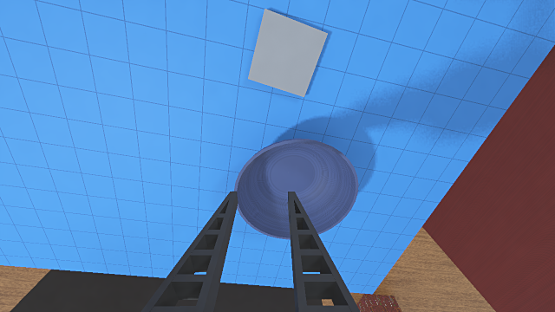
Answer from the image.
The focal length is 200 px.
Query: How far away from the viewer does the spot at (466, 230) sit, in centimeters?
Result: 51.8
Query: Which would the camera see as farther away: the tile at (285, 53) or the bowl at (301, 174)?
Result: bowl
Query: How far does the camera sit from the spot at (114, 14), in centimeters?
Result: 17.7
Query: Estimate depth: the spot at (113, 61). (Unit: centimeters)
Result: 19.4
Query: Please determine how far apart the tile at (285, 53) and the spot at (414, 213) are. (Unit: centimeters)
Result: 28.9
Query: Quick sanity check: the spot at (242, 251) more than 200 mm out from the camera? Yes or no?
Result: yes
